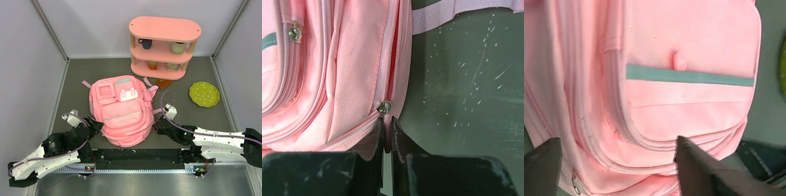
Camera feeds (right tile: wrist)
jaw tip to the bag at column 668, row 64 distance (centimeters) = 10
